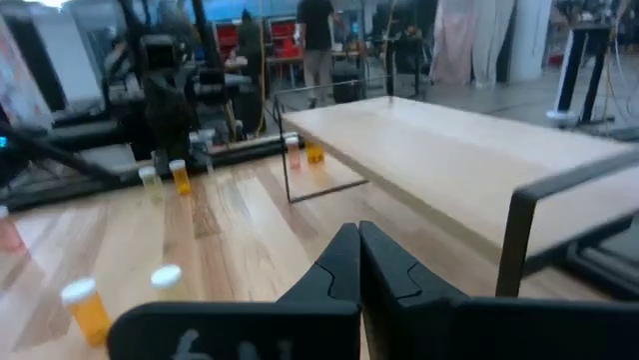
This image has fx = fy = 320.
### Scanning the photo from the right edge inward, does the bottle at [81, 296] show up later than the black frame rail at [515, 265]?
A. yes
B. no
A.

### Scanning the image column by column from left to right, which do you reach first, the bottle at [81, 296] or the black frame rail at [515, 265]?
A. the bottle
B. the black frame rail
A.

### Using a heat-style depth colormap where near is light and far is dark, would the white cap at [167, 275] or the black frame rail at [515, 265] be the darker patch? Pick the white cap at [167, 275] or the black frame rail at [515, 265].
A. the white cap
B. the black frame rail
A.

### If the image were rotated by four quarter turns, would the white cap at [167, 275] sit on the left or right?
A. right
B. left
B.

